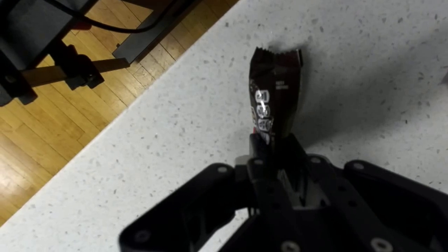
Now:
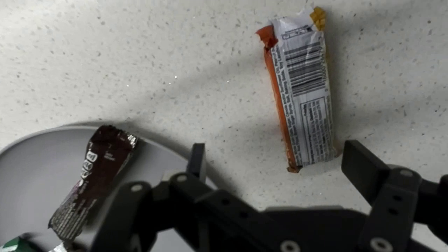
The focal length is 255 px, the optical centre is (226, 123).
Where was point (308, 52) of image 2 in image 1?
out of view
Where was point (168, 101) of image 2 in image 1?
hidden
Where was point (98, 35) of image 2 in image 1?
hidden
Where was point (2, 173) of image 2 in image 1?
out of view
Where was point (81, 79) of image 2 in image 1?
hidden
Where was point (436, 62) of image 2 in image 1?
out of view
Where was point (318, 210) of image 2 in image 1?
on the gripper
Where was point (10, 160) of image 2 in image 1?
out of view
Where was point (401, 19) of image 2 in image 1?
out of view
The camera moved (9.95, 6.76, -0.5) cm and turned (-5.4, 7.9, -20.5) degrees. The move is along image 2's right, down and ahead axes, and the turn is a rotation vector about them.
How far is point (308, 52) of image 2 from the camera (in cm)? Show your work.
In image 1: out of view, so can't triangulate
Estimated depth: about 16.8 cm
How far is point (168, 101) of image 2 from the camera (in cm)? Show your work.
In image 1: hidden, so can't triangulate
Estimated depth: about 21.1 cm
